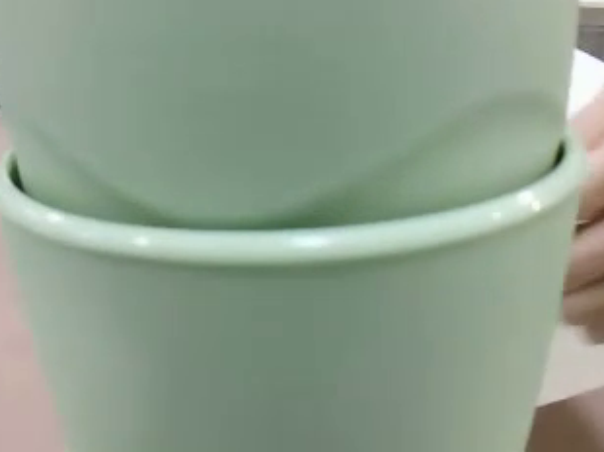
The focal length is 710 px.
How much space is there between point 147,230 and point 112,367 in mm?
18

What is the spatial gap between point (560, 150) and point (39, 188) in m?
0.060

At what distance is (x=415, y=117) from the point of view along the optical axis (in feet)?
0.208

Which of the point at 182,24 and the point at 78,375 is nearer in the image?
the point at 182,24

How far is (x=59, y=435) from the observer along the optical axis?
43.6 centimetres

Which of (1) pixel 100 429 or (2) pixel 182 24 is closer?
(2) pixel 182 24

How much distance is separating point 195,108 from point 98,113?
0.034ft

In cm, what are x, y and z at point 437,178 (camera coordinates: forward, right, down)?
(6.7, 1.3, -0.5)

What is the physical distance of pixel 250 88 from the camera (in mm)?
60

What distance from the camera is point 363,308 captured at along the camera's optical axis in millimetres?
66

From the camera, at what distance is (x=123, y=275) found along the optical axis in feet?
0.217

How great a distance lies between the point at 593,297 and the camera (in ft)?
0.845

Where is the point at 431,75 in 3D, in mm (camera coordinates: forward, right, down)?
(62, 12, -14)

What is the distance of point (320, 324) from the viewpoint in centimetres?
6.6

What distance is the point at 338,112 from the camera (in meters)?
0.061

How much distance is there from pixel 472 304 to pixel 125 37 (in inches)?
1.70

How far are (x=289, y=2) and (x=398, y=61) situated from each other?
0.44 inches

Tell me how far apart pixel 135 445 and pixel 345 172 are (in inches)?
1.65

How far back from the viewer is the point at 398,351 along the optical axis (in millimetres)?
69

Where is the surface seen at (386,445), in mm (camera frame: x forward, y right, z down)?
(75, 10, 25)
